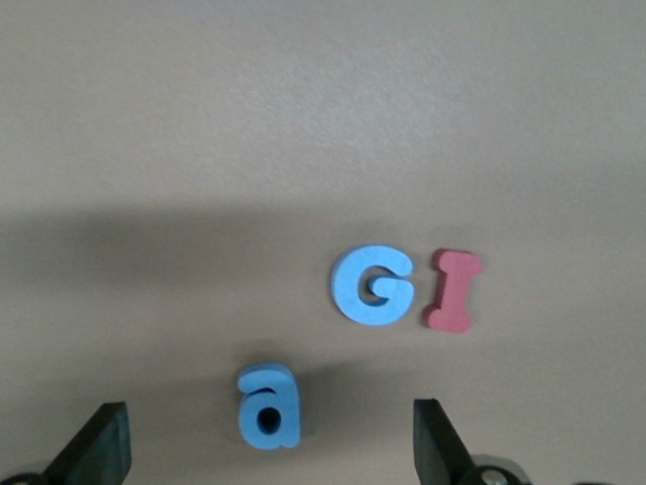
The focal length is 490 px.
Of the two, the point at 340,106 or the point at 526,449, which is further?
the point at 526,449

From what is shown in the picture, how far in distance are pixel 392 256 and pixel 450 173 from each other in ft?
0.133

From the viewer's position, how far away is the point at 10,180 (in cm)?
17.0

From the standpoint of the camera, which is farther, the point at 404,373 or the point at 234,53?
the point at 404,373

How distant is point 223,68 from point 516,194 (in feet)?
0.407

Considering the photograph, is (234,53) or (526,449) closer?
(234,53)

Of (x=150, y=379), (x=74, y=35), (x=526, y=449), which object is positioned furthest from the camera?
(x=526, y=449)

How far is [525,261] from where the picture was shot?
0.200 m

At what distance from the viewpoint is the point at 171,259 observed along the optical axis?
18.2 cm

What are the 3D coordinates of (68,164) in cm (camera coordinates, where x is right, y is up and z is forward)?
(-9.3, 2.9, 17.2)

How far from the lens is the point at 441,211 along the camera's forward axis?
7.58 inches

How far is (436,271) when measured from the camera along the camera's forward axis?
0.196 m

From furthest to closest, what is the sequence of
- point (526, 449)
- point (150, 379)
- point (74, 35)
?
point (526, 449) > point (150, 379) > point (74, 35)

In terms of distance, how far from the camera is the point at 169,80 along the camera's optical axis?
17.2 centimetres

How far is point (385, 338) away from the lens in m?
0.197

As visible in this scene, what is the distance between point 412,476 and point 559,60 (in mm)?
180

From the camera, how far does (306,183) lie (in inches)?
7.25

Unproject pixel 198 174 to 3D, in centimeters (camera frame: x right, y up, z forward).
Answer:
(-4.7, 2.6, 17.8)

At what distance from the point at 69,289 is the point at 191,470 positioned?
0.088 m

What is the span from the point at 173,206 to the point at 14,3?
0.089 metres

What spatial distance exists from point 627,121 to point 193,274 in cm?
18.3

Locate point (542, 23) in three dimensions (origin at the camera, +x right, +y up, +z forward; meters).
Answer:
(0.085, 0.085, 0.186)

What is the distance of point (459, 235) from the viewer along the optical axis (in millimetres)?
195
